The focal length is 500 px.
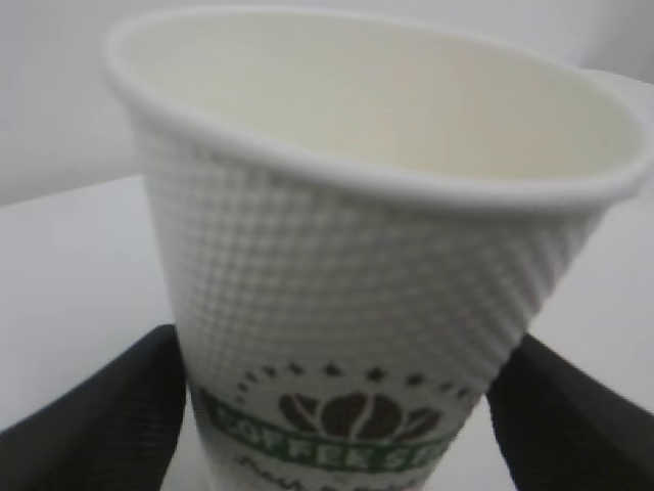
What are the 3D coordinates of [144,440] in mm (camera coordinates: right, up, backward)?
(-31, -36, -85)

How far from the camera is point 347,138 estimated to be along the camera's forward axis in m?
0.127

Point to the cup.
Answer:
(358, 257)

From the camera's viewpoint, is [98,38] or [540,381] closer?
[540,381]

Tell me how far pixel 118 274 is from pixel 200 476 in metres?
0.100

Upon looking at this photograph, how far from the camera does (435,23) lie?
412 mm

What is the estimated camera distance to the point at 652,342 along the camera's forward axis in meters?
0.211

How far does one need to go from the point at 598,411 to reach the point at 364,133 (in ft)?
0.259

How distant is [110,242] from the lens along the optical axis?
22.9 cm

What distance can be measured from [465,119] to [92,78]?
8.45 inches

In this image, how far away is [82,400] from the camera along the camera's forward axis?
0.081 meters

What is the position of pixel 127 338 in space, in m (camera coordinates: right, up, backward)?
(-0.072, -0.039, -0.182)

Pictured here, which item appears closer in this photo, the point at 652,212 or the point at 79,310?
the point at 79,310

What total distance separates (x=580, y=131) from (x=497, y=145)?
1.9 cm

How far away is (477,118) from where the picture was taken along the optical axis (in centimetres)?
11.5

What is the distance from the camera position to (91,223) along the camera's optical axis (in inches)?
9.46

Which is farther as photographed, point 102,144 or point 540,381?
point 102,144

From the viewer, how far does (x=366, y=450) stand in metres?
0.081
